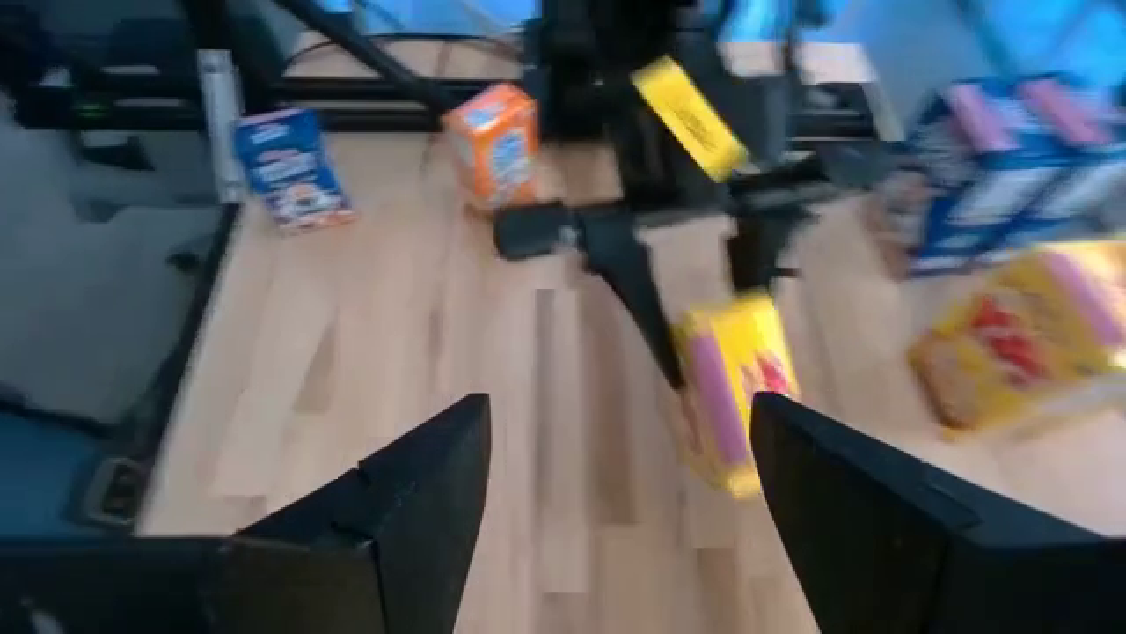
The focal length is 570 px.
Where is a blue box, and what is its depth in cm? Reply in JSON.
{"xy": [982, 157], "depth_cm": 32.3}
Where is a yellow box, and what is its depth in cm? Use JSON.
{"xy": [1017, 360], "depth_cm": 30.4}
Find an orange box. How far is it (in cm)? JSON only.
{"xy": [489, 125], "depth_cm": 52.2}
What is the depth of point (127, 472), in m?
0.444
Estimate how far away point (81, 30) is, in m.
0.721
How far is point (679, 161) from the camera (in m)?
0.244
